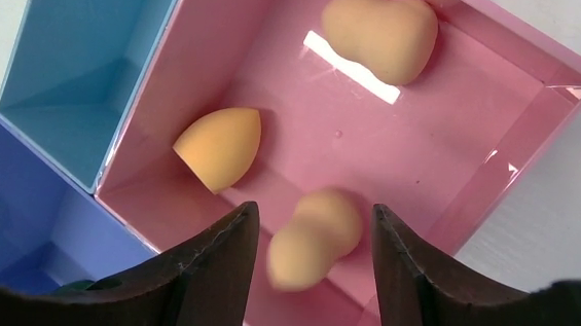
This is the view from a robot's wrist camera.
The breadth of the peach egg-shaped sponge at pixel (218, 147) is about 4.6 centimeters.
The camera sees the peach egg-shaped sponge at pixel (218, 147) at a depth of 21.3 centimeters.
